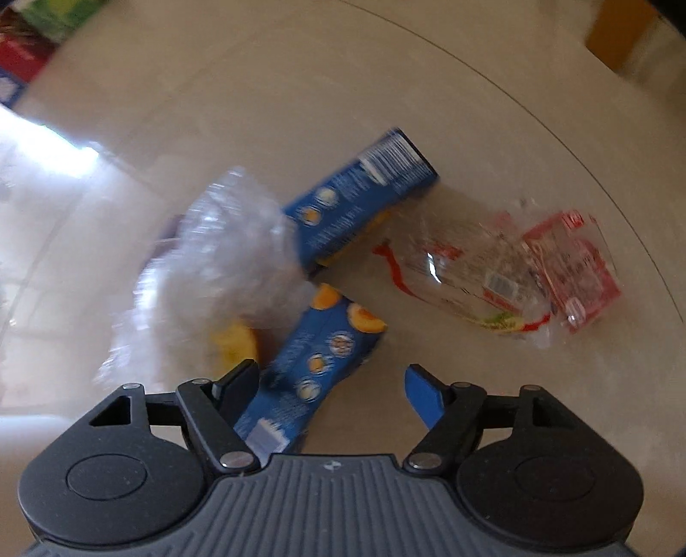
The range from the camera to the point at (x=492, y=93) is 23.4 cm.
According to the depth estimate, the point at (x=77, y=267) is 25.8 cm from the camera.
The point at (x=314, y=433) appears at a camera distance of 22.6 cm.
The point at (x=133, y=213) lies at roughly 26.0 cm from the camera.
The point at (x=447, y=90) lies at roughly 24.2 cm from the camera.
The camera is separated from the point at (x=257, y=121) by 25.9 cm.
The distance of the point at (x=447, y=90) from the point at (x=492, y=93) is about 4.5 cm.
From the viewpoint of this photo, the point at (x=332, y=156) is 24.8 cm away.
